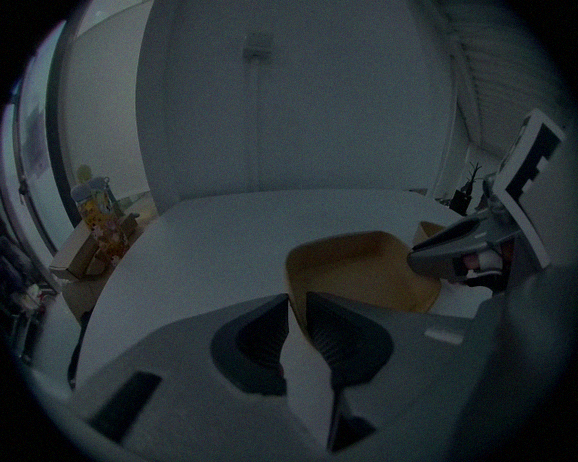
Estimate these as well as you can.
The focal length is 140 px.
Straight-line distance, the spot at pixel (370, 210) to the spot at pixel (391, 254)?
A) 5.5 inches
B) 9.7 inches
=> B) 9.7 inches
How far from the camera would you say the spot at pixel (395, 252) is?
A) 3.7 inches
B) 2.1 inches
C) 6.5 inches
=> C) 6.5 inches
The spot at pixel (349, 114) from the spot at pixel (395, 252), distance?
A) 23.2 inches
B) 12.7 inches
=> A) 23.2 inches
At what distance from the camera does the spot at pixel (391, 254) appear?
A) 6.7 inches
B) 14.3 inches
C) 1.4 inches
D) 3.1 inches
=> A) 6.7 inches
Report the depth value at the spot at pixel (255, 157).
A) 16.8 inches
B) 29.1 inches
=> A) 16.8 inches
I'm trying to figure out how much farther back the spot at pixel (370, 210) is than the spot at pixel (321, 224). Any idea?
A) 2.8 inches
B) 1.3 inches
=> A) 2.8 inches
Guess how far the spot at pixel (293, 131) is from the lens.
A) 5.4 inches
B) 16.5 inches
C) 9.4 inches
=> B) 16.5 inches
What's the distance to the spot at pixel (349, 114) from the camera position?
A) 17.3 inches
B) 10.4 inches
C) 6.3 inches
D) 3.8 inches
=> A) 17.3 inches
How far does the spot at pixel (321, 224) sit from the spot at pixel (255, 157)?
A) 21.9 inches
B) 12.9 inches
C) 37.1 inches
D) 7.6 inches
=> B) 12.9 inches
